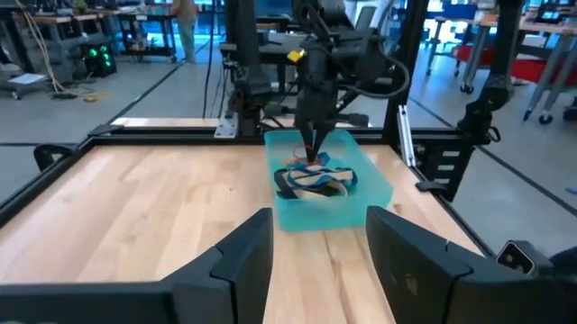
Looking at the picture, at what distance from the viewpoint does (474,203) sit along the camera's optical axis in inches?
74.43

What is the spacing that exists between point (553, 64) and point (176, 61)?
212.32 inches

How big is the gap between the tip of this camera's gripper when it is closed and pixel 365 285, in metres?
0.31

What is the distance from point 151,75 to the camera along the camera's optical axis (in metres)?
4.62

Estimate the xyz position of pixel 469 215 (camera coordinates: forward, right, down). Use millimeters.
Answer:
(1784, 1098, 311)

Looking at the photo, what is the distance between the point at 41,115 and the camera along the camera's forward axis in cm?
299.5

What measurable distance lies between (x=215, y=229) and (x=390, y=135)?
1.630 ft

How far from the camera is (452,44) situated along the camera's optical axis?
481.3cm

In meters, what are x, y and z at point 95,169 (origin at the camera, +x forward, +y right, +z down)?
(0.587, -0.397, 0.009)

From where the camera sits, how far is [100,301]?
35 millimetres

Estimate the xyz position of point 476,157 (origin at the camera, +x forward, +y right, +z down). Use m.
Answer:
(2.490, 1.594, -0.070)

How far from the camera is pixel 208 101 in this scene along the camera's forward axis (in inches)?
139.46

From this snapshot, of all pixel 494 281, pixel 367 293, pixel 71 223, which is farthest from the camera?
pixel 71 223

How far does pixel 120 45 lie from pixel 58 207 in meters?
5.88

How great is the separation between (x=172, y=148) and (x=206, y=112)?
2.62 meters

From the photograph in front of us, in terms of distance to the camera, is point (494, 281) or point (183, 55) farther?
point (183, 55)

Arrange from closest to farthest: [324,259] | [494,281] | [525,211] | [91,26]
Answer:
1. [494,281]
2. [324,259]
3. [525,211]
4. [91,26]

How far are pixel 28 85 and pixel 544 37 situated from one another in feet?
20.25

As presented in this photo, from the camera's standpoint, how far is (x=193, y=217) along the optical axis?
1.559 feet

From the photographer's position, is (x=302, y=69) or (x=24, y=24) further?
(x=24, y=24)

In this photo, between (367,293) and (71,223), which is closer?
(367,293)

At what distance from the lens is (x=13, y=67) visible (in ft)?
12.06

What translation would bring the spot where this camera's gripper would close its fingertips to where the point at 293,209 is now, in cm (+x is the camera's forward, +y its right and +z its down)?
(31.9, -0.6, 4.6)

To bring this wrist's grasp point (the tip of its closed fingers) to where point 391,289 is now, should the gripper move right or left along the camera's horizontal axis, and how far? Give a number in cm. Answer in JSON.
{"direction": "right", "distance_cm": 2.0}

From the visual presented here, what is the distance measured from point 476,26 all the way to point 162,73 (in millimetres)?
5072

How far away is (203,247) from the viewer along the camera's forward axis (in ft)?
1.37

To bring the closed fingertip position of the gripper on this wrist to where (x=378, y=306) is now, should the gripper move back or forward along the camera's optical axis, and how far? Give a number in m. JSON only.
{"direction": "forward", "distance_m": 0.238}
